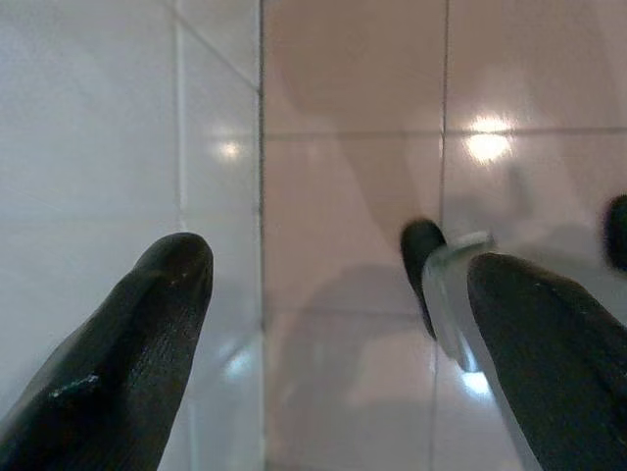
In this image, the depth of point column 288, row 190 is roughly 63 centimeters.
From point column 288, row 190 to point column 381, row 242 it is 17 centimeters.
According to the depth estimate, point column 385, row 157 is 61 centimeters from the camera.
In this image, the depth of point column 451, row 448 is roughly 64 centimeters.
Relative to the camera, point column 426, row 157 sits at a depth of 60 centimeters.
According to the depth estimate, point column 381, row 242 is 62 centimeters from the camera.
